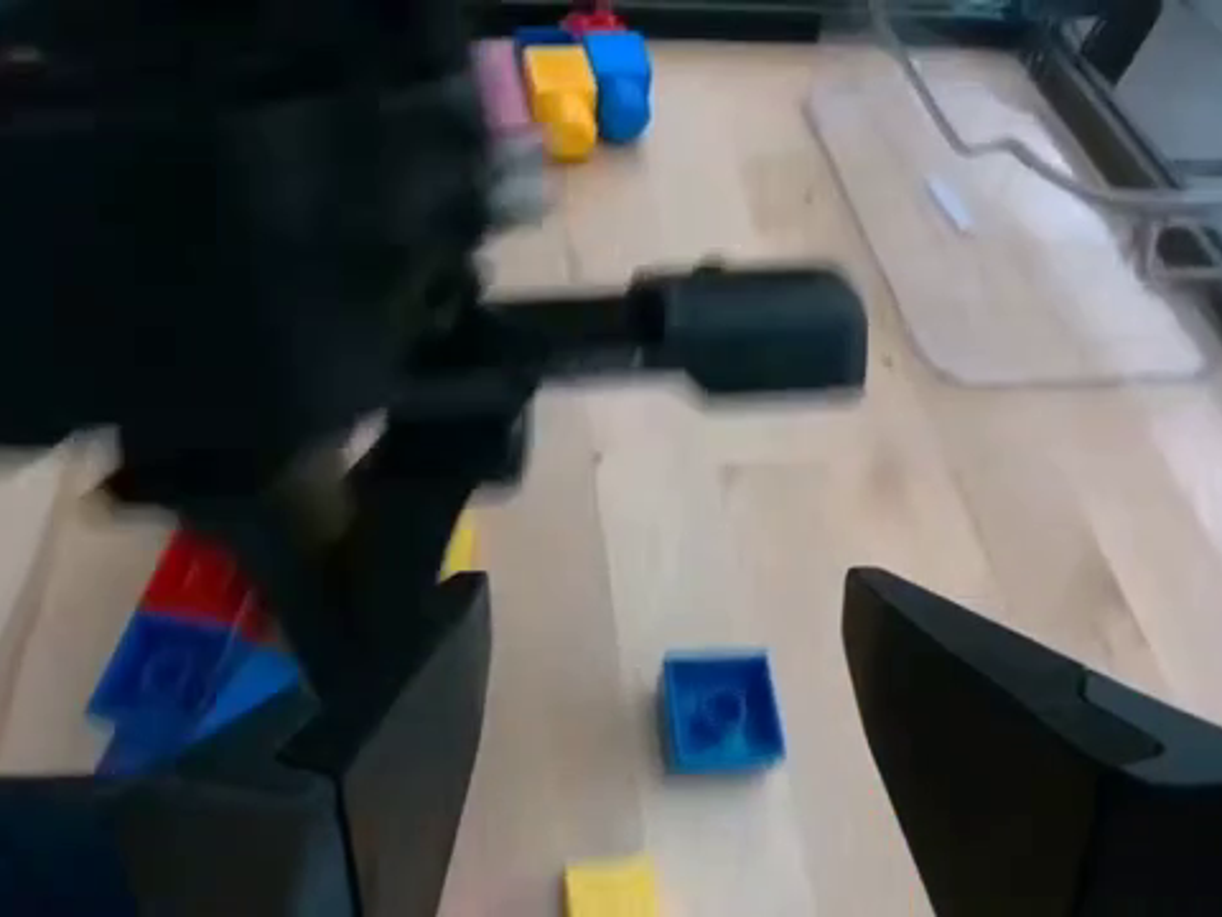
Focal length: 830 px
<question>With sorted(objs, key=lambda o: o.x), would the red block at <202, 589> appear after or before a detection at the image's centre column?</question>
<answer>Before</answer>
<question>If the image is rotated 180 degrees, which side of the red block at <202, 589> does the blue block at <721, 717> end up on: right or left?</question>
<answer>Left</answer>
